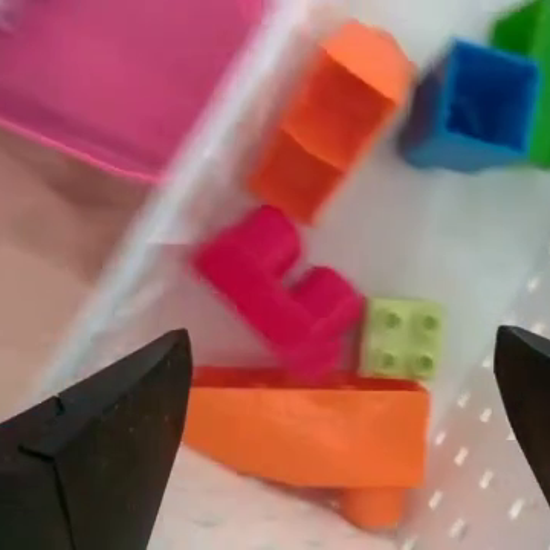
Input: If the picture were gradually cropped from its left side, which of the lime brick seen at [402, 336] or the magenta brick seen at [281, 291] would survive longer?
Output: the lime brick
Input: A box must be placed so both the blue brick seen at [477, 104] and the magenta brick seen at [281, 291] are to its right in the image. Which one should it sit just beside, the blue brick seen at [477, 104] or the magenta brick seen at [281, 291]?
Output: the magenta brick
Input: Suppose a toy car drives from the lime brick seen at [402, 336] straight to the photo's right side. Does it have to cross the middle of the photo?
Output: no
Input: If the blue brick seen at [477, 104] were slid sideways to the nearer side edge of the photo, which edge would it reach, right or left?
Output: right
